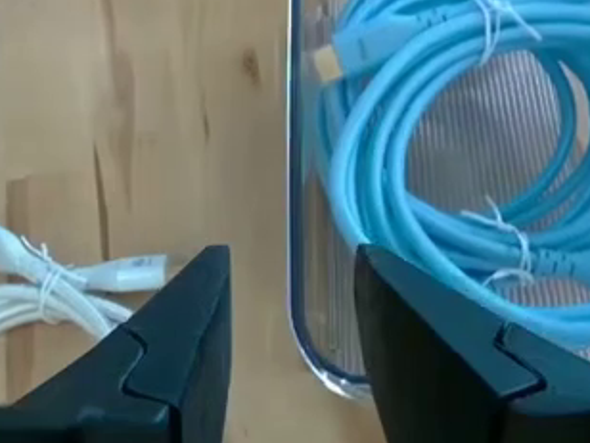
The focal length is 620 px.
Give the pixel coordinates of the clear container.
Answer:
(297, 119)

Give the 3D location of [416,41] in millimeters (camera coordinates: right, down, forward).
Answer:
(45, -67, 230)

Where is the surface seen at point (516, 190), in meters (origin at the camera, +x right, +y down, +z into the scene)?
(0.101, -0.015, 0.294)

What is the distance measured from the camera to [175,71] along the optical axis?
0.315 metres

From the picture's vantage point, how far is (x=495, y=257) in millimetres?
232

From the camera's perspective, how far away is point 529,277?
231 mm

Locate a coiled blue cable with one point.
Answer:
(539, 119)

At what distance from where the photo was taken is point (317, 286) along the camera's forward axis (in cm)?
27.4

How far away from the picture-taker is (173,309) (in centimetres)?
8.0

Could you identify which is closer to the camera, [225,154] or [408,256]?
[408,256]

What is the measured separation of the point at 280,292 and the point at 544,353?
20.3cm

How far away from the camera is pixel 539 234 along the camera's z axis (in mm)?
235

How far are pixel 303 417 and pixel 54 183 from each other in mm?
155

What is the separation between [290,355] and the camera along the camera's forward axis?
0.863 feet

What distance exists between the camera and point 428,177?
295mm

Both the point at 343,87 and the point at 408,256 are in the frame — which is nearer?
the point at 408,256

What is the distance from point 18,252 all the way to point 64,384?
0.216 m

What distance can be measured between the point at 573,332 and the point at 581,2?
12.1 cm

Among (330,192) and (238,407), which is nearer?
(330,192)
